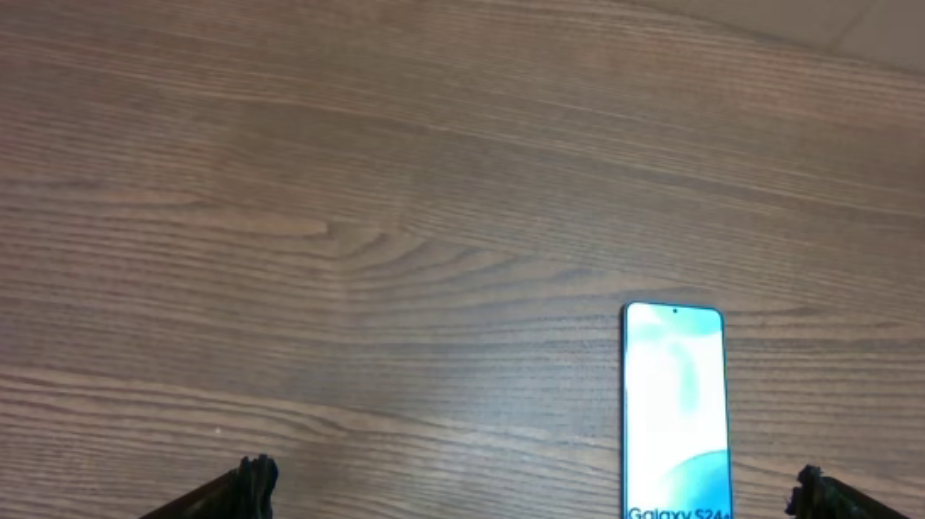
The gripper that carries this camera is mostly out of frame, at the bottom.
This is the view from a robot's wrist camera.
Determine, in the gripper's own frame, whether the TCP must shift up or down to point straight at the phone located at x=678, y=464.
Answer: down
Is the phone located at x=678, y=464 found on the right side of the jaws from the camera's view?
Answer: Yes
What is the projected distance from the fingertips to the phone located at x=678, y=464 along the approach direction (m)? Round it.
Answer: 0.21
